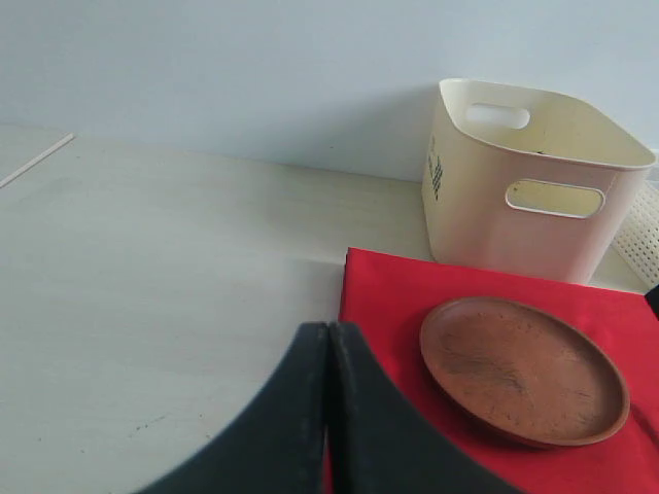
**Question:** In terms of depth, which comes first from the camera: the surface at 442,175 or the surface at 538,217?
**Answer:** the surface at 538,217

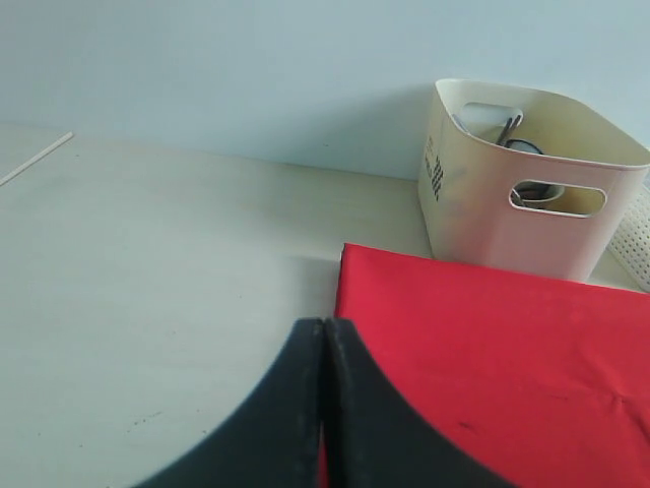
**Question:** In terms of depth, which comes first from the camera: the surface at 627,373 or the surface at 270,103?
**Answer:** the surface at 627,373

